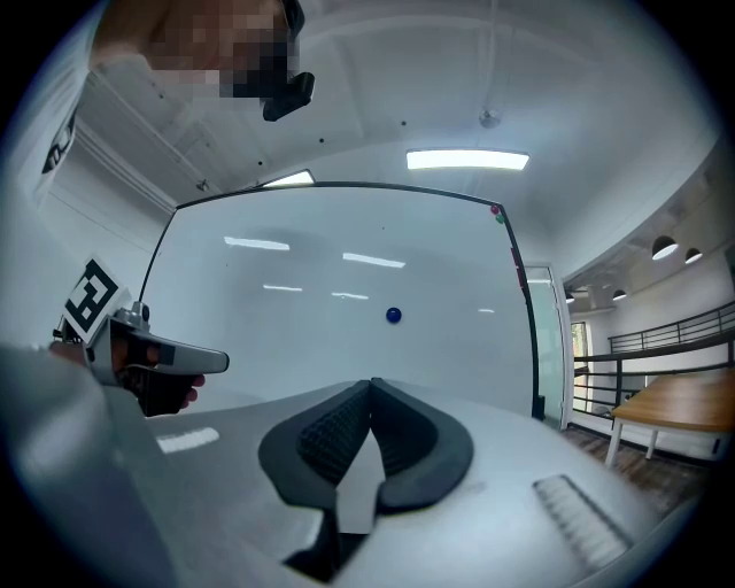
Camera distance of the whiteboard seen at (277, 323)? ~320 millimeters
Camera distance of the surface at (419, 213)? ~411 millimeters
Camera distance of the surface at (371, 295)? ~342 millimeters
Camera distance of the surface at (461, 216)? ~415 millimeters
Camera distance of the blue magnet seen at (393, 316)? ~328 millimeters
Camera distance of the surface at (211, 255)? ~365 millimeters
